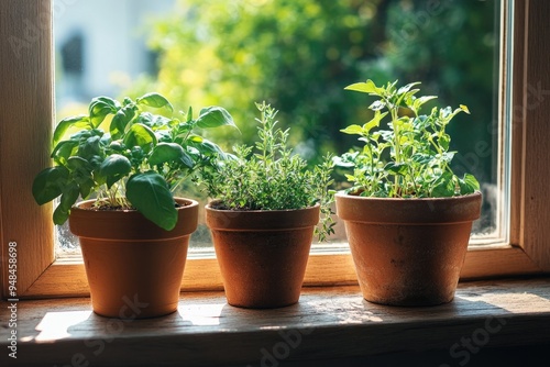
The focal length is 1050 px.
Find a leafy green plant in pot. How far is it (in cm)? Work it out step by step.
Pixel: (406, 199)
Edge pixels: (395, 82), (415, 304)
Span in pixels = sqrt((415 - 395)^2 + (304 - 82)^2) = 223 px
Real span: about 23.8 cm
Distance from the camera = focal length * real span / span in pixels = 1050 * 23.8 / 223 = 112.1 cm
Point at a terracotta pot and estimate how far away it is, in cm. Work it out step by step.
Pixel: (408, 245)
Edge pixels: (350, 245), (466, 245)
Span in pixels = 466 - 350 = 116 px
Real span: about 12.3 cm
Distance from the camera = focal length * real span / span in pixels = 1050 * 12.3 / 116 = 111.3 cm
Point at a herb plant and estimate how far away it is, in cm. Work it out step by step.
Pixel: (127, 157)
Edge pixels: (34, 181), (232, 124)
Span in pixels = sqrt((232 - 34)^2 + (181 - 124)^2) = 206 px
Real span: about 20.9 cm
Distance from the camera = focal length * real span / span in pixels = 1050 * 20.9 / 206 = 106.5 cm
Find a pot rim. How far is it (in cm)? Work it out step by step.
Pixel: (408, 209)
Edge pixels: (337, 209), (480, 209)
Span in pixels = 480 - 337 = 143 px
Real span: about 14.9 cm
Distance from the camera = focal length * real span / span in pixels = 1050 * 14.9 / 143 = 109.4 cm
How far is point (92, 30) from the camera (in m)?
1.22
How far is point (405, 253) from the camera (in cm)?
110.7
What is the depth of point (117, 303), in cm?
107.9
